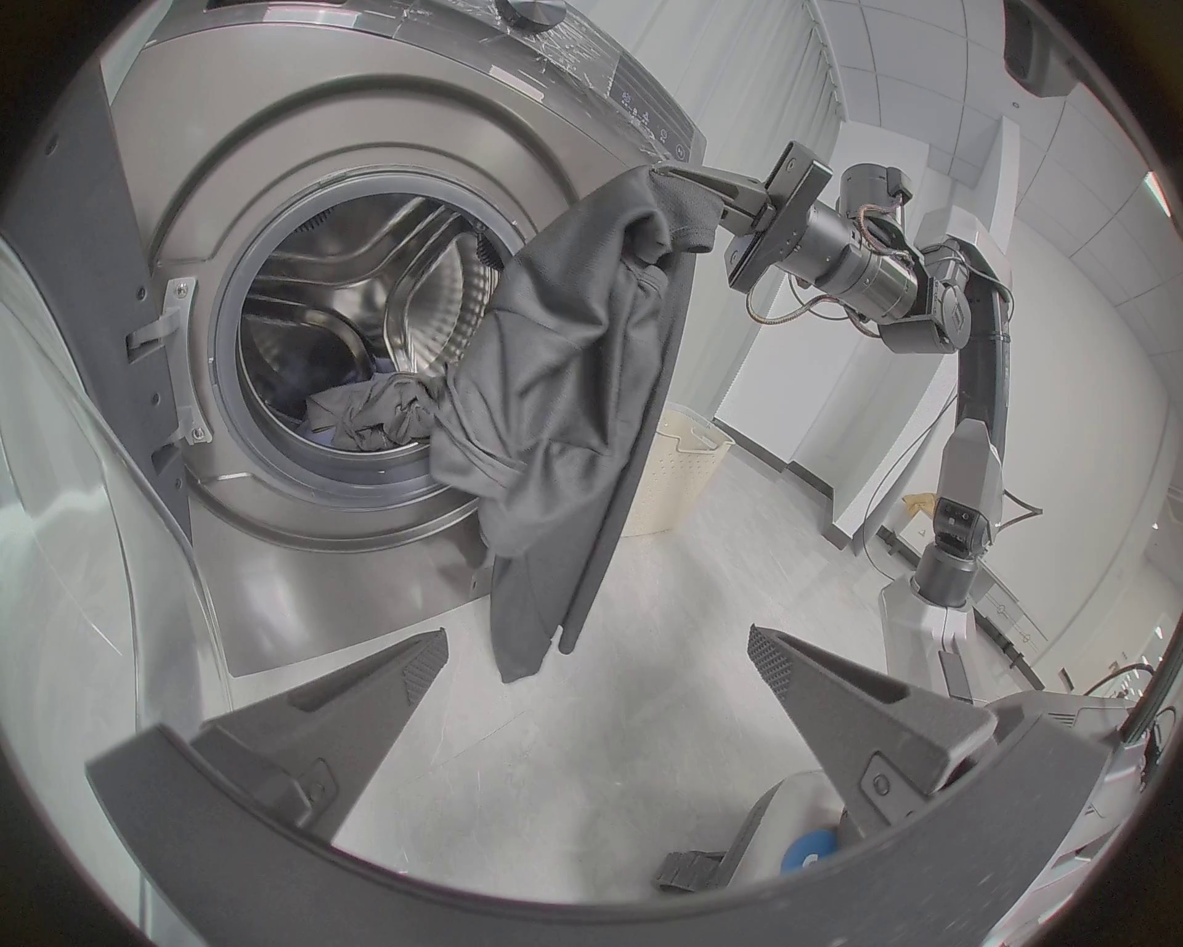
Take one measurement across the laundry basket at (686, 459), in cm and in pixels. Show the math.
Actual span ~ 40.2 cm
Endpoints: (663, 530), (701, 417)
Span in the image = sqrt((701 - 663)**2 + (530 - 417)**2) = 119 px
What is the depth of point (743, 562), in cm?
105.4
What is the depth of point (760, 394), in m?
2.235
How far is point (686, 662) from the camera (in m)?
0.631
